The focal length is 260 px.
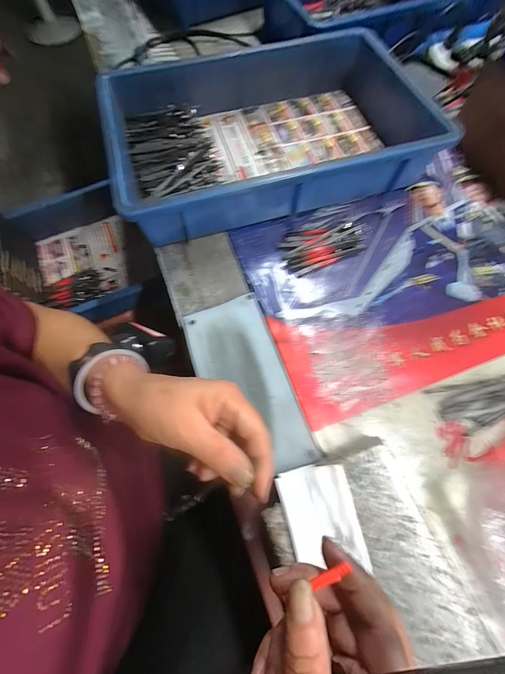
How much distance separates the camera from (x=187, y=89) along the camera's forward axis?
0.445 m

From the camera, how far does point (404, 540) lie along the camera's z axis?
8.77 inches

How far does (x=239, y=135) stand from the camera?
44.3 cm

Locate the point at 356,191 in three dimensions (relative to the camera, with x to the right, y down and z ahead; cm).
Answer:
(14.6, -20.5, 37.2)

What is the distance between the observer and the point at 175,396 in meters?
0.194

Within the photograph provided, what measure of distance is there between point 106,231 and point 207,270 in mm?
401

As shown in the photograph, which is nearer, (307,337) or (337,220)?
(307,337)

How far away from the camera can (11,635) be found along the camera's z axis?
15.8cm

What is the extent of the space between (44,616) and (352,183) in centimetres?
50.5

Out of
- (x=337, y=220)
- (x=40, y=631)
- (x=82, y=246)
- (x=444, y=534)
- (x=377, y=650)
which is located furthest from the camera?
(x=82, y=246)

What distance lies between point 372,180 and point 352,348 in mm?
236

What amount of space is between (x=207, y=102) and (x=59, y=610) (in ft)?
2.185

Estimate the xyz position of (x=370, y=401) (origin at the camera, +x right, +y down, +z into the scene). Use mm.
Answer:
(128, 70, 286)

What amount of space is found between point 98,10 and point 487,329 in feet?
3.558

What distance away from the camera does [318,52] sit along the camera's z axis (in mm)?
447

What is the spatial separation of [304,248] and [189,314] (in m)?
0.175

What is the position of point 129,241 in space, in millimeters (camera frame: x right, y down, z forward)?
(-278, -215, 595)

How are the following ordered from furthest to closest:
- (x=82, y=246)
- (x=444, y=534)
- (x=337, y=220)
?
(x=82, y=246), (x=337, y=220), (x=444, y=534)

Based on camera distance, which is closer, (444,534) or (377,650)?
(377,650)

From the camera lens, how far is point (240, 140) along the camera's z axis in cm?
44.1

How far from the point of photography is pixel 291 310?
1.075 feet

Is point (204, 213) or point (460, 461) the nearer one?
point (460, 461)

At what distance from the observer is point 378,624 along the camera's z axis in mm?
131
